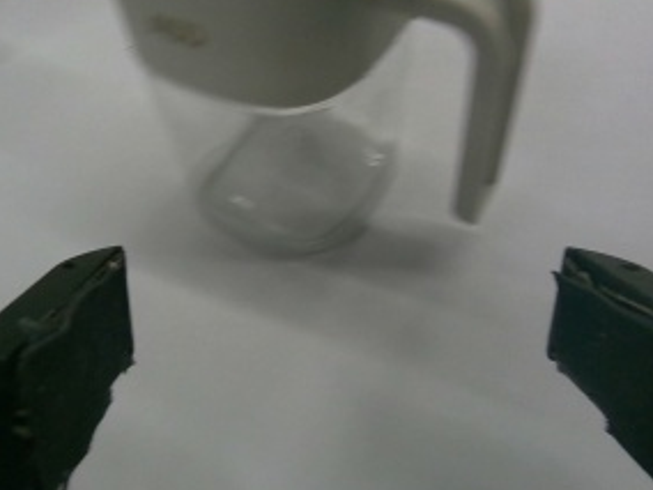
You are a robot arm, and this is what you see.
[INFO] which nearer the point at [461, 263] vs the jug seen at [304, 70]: the jug seen at [304, 70]
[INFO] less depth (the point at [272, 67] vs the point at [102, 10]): the point at [272, 67]
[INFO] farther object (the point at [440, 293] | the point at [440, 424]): the point at [440, 293]
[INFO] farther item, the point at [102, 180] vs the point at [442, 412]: the point at [102, 180]
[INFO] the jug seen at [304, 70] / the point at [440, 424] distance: 11 cm
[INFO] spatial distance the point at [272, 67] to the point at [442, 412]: 11 cm
